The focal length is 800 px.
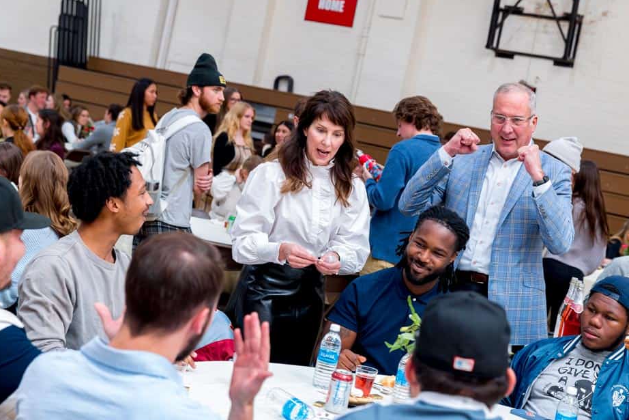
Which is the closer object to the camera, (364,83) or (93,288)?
(93,288)

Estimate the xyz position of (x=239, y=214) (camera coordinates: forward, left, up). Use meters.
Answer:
(3.26, 0.30, -0.02)

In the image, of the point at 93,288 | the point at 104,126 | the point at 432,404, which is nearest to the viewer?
the point at 432,404

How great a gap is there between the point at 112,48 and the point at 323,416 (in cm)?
1152

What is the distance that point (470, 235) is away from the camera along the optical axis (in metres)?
3.40

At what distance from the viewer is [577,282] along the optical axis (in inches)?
162

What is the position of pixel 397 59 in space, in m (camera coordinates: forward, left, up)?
(11.26, -1.16, 2.12)

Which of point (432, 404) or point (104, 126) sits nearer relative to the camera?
point (432, 404)

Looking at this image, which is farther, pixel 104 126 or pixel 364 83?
pixel 364 83

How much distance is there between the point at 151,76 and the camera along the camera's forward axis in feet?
39.7

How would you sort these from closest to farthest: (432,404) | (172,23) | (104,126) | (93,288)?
(432,404) < (93,288) < (104,126) < (172,23)

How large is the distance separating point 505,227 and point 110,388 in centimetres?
225

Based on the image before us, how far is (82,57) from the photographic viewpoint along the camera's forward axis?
13.0 metres

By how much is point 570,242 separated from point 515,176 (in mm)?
357

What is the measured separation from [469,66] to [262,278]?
846 cm

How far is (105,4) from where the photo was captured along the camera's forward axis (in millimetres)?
12982

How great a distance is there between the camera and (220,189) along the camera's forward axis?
6270 mm

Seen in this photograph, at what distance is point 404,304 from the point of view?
10.4 feet

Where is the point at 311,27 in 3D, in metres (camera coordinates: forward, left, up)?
(11.86, 0.05, 2.70)

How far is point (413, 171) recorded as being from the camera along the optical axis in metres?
4.34

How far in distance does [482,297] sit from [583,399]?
1.62 metres

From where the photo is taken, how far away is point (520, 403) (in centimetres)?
305

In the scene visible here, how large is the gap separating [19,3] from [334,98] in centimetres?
1209
